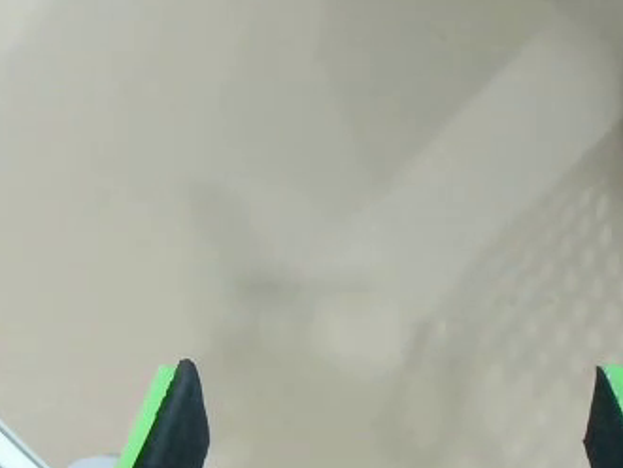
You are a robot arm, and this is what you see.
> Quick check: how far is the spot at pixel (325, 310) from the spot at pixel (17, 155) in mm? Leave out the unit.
222
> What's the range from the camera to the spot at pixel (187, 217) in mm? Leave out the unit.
413
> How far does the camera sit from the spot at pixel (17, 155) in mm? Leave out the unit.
416
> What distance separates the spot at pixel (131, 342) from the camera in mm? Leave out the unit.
403
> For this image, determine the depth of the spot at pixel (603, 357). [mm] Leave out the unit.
409
